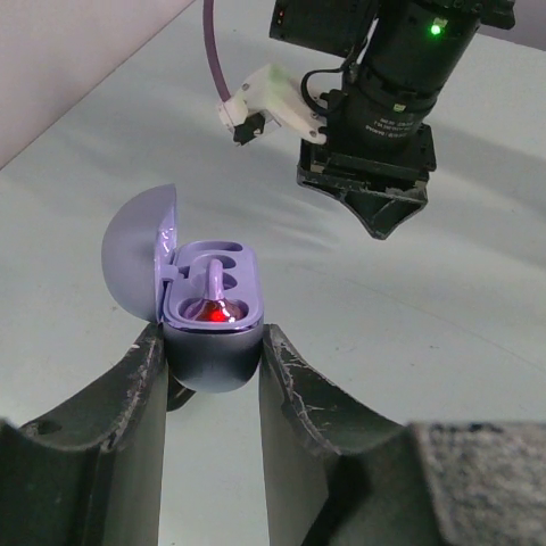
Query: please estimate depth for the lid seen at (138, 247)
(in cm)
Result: ~12.5 centimeters
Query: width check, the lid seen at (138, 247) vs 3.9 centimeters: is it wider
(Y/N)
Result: N
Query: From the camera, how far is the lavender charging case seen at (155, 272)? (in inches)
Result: ~4.9 inches
